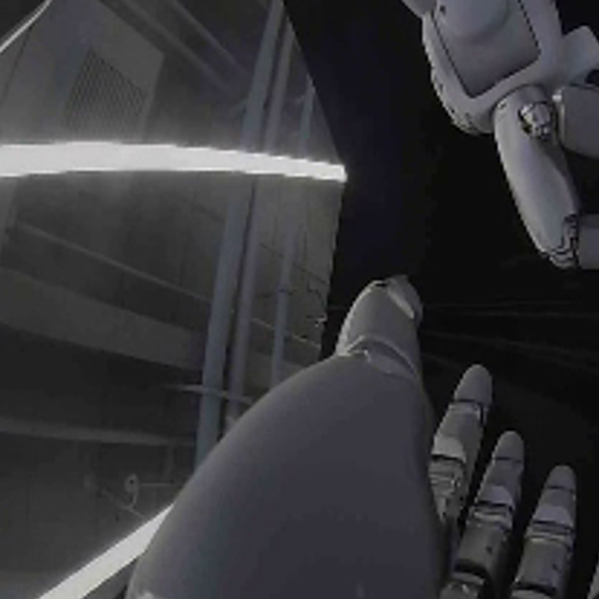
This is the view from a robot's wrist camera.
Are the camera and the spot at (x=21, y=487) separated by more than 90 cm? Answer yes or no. Yes.
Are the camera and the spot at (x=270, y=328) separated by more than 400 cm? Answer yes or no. No.
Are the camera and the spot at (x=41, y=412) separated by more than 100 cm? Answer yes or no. Yes.
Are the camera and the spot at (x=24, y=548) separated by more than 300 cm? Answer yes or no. No.
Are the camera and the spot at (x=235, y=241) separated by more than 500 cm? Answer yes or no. No.
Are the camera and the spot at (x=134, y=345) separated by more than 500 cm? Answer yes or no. No.
